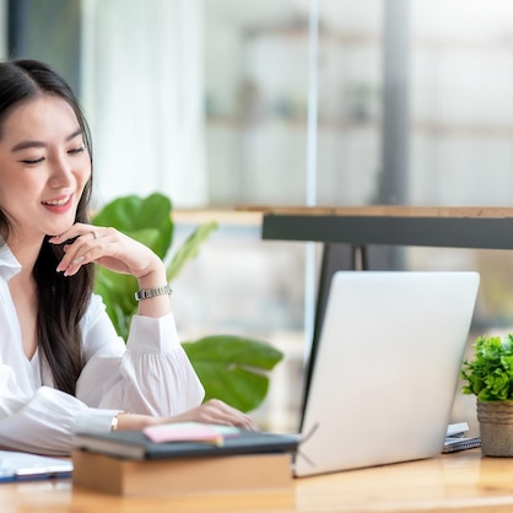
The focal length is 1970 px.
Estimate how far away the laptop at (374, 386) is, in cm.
243.8
